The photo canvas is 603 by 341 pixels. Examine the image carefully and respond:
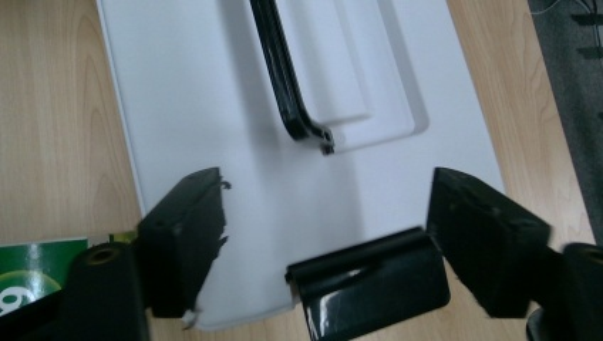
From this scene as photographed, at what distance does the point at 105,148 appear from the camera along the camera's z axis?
0.267m

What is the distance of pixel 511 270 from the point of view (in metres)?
0.066

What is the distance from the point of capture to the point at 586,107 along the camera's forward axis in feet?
3.640

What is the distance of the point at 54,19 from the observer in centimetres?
27.4

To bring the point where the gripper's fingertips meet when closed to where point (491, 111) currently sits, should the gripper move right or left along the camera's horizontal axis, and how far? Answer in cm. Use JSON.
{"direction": "right", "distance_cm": 19.5}

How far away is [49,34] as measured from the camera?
0.893 ft

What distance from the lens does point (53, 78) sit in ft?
0.879

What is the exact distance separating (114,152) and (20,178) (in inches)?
2.94

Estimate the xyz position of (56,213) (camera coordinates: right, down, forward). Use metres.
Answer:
(-0.203, 0.036, 0.255)

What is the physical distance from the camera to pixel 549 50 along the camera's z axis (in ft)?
3.652

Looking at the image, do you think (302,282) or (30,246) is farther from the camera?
(30,246)

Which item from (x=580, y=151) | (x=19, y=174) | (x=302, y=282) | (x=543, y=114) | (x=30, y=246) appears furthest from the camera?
(x=580, y=151)

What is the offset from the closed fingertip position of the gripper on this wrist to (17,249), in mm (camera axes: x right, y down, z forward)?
(-176, 40, 69)

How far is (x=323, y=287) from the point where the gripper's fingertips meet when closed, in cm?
4.5

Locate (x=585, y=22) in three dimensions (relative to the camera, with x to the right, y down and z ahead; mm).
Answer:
(1066, -556, 1157)

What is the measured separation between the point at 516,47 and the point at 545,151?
0.120 meters

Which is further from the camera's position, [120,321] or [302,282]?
[302,282]

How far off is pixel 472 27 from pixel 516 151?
5.66 inches

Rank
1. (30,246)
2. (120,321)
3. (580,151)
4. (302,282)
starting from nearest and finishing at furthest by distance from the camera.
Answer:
(120,321)
(302,282)
(30,246)
(580,151)

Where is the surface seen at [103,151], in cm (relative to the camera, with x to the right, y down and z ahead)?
(-17.2, -1.6, 26.7)

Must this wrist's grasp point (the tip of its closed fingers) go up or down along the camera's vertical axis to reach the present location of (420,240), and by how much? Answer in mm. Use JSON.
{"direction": "down", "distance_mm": 25}

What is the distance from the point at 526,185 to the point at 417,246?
0.264 m

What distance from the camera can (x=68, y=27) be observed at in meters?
0.275

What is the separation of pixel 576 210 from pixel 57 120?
1.692 ft

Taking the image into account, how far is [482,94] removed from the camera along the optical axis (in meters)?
0.330

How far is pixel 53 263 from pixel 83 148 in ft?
0.382

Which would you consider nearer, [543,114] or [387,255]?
[387,255]
